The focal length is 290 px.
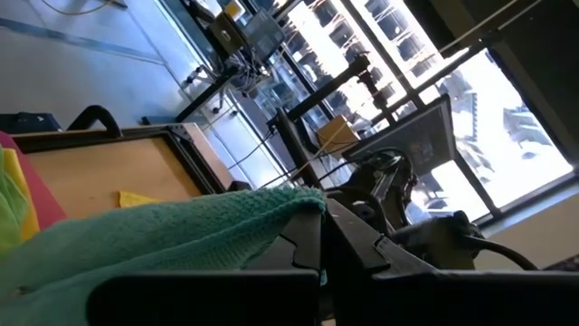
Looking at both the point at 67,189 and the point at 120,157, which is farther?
the point at 120,157

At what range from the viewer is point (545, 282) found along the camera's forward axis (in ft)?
0.12

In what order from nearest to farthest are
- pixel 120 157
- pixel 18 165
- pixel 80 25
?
pixel 18 165
pixel 120 157
pixel 80 25

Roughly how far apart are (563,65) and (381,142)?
280.3 centimetres

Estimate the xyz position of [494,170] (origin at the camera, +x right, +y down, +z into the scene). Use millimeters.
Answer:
(2114, 50, 3036)

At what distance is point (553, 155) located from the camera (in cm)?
282.9

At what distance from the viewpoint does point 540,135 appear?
2.83 m

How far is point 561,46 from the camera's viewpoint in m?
2.57

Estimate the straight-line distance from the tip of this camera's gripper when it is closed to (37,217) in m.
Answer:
0.42

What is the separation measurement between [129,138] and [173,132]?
13.0 cm

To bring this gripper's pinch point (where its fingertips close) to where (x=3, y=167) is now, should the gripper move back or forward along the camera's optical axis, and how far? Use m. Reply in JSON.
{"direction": "forward", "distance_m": 0.232}

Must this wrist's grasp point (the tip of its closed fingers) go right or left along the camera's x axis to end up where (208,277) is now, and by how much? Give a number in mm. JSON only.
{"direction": "left", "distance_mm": 20}

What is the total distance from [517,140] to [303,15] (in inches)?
104.13

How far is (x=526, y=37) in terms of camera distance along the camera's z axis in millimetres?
2652

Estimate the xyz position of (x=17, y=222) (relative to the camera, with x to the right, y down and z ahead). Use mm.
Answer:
(-311, 64, 328)

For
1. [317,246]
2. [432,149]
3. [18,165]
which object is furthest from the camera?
[432,149]

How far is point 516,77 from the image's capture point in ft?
8.90

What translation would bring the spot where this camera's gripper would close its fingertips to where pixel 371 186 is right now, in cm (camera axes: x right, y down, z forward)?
(13.4, 1.9, 42.5)

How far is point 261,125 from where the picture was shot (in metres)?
3.39

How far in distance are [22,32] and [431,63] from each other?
3373mm

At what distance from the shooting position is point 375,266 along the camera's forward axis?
6.0cm

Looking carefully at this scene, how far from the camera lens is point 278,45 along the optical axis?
321.8 cm

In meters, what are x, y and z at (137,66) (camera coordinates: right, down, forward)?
(-1.336, -0.859, 2.516)

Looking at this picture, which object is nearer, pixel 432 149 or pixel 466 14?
pixel 432 149

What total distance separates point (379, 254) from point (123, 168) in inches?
24.83

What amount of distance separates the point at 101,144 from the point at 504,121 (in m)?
3.47

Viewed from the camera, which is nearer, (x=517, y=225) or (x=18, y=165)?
(x=18, y=165)
